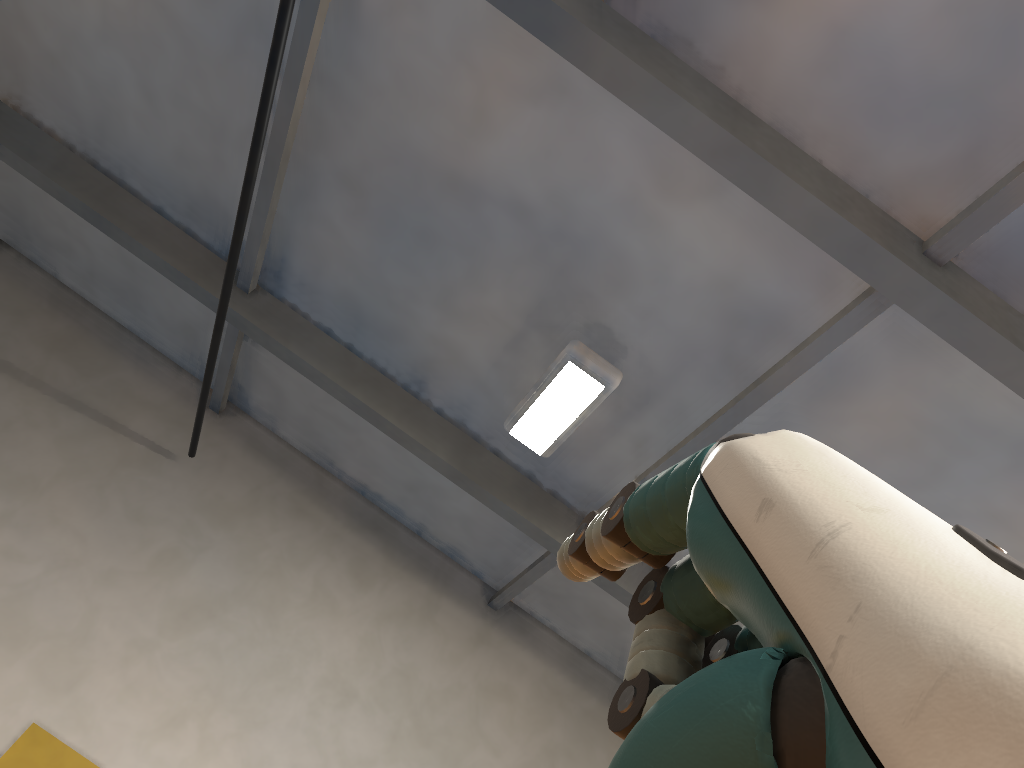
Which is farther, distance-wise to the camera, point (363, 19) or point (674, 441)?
point (674, 441)

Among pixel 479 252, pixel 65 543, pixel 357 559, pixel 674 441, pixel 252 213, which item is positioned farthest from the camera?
pixel 357 559

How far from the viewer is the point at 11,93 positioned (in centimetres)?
520.1

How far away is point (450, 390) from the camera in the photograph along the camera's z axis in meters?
5.20

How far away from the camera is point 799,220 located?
3.06 m

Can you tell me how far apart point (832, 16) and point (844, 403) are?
1935 mm

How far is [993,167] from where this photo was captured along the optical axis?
295.4 centimetres

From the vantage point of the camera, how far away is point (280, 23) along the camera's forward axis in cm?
306.8

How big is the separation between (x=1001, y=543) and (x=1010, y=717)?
4865mm

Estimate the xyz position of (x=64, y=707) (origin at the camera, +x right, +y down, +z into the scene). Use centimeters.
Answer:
(-295.3, 213.5, 485.6)

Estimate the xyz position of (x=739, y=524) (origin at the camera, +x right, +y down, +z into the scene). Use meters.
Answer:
(0.036, 0.022, 0.115)

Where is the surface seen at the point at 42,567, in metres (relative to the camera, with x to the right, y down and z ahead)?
(-3.344, 1.307, 5.241)

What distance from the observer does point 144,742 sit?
493.6 centimetres

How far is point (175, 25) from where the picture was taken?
13.865ft

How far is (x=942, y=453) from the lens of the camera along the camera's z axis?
151.98 inches

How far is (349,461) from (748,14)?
4.64 meters

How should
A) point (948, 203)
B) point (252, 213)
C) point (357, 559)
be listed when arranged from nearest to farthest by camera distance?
point (948, 203) < point (252, 213) < point (357, 559)

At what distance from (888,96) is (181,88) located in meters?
3.92

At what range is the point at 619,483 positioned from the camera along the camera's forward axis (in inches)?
199.39

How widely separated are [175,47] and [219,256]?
1479 millimetres

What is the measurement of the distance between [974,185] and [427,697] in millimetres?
5084

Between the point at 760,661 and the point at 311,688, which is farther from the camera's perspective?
the point at 311,688

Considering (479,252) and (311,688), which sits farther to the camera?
(311,688)
